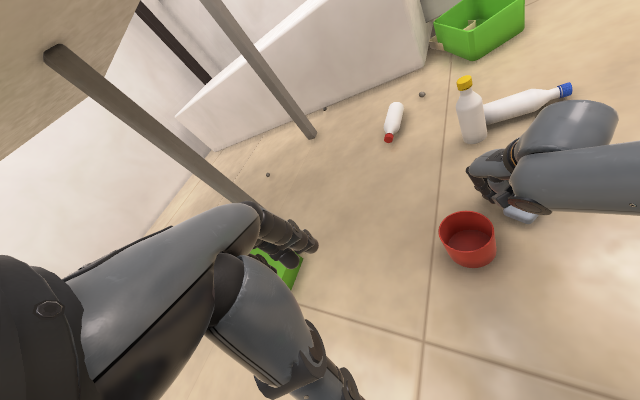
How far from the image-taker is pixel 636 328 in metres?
0.313

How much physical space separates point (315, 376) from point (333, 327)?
516mm

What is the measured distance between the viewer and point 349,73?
1.129 metres

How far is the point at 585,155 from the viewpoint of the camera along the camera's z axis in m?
0.223

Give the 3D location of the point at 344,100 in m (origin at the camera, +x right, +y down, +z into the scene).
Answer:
(0.133, -0.540, 1.268)

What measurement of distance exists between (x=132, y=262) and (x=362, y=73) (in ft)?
4.071

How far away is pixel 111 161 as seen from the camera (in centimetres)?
173.7

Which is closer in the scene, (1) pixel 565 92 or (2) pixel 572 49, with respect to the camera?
(1) pixel 565 92

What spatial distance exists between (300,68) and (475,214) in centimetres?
109.4

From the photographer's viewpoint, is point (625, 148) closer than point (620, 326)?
Yes

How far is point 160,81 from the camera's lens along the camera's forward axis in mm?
2024

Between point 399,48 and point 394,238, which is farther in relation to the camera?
point 399,48

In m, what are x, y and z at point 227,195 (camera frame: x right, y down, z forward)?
(-0.320, -0.016, 0.808)

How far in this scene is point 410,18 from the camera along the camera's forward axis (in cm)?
88.6

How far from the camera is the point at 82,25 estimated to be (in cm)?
53.7

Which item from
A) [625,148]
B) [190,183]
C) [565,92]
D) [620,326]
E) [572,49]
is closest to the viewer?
[625,148]

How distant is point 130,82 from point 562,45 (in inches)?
100.52

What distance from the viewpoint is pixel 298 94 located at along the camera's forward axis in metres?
1.326

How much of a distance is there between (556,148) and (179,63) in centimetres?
273.4

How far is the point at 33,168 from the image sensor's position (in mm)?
1449

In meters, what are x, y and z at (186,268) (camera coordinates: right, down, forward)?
(-0.038, 0.019, 0.066)

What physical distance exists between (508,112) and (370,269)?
529 mm

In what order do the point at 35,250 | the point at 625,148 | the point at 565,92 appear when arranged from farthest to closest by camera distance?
1. the point at 35,250
2. the point at 565,92
3. the point at 625,148
